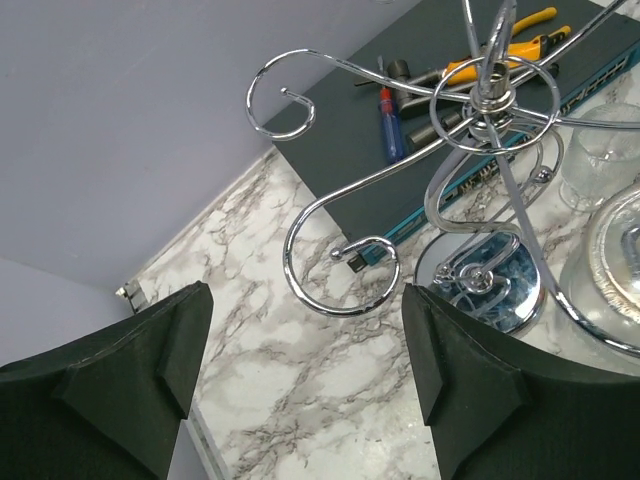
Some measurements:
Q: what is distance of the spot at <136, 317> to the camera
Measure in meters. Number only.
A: 0.106
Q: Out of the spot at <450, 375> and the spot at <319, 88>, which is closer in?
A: spot at <450, 375>
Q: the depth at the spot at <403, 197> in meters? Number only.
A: 0.494
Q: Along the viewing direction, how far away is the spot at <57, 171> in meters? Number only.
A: 0.496
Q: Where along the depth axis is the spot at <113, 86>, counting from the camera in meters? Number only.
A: 0.470
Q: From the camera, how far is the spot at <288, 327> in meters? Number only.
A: 0.529
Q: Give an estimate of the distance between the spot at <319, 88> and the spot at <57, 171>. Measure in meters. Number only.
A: 0.386
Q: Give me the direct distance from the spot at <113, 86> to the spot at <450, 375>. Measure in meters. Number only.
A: 0.520
